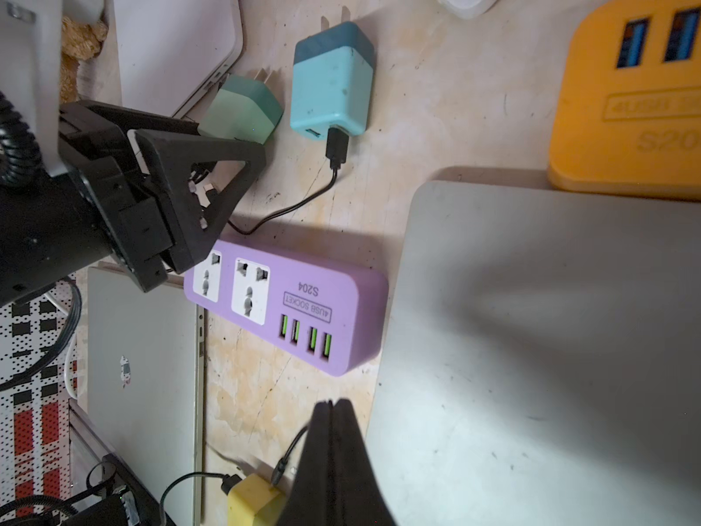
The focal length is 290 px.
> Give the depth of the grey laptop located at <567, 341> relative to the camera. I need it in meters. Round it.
0.11 meters
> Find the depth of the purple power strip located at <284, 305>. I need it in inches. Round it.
6 inches
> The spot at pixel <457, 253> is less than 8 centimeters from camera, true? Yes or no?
no
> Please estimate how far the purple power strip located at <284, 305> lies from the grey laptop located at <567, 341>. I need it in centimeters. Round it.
13 centimeters
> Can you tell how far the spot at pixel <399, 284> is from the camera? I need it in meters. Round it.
0.15 meters
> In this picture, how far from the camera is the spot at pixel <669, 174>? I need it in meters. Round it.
0.09 meters
